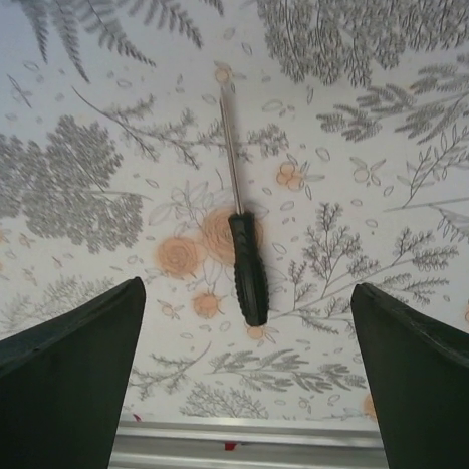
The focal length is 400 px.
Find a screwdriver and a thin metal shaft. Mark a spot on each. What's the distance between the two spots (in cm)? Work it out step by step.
Screwdriver: pixel (250, 275), depth: about 24.0 cm
Thin metal shaft: pixel (223, 100), depth: about 22.0 cm
Offset across the image: about 10.0 cm
Depth offset = 24.0 - 22.0 = 2.0 cm
Total distance = sqrt(offset across the image^2 + depth offset^2) = sqrt(10.0^2 + 2.0^2) = 10.2 cm
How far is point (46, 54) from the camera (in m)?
0.229
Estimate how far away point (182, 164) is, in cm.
23.8
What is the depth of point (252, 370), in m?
0.284
